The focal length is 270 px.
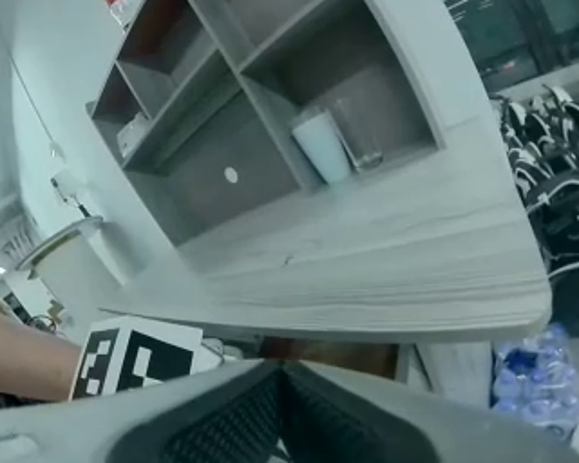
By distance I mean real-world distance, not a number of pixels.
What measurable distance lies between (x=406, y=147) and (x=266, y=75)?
311 mm

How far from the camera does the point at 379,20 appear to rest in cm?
30.7

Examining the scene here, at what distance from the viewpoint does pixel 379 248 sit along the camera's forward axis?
0.748 feet

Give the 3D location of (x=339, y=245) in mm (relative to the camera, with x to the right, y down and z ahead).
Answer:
(51, 14, 278)

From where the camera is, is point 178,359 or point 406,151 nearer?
point 178,359

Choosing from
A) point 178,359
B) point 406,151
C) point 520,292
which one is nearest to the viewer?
point 520,292

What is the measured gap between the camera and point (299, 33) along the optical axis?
403 millimetres

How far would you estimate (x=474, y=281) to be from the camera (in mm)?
138

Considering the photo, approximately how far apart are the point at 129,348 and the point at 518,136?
1784mm

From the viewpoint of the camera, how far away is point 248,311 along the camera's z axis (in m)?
0.25

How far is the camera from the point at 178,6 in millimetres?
510

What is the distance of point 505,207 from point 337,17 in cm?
43.5

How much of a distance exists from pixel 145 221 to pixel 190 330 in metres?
1.18

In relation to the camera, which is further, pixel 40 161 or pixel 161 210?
pixel 40 161

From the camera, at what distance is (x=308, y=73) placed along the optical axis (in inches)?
20.24

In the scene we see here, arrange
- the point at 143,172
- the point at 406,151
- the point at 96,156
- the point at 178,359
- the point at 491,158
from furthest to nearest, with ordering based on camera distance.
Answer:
the point at 96,156 > the point at 143,172 > the point at 406,151 > the point at 491,158 > the point at 178,359

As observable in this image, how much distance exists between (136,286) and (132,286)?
4.9 cm

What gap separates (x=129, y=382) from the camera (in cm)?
14.1

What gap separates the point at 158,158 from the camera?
86.9cm

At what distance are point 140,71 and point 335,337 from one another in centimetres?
80.4

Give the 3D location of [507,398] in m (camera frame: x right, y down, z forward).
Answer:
(0.452, 0.350, 0.432)

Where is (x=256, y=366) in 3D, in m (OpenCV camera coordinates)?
(-0.013, 0.055, 0.105)
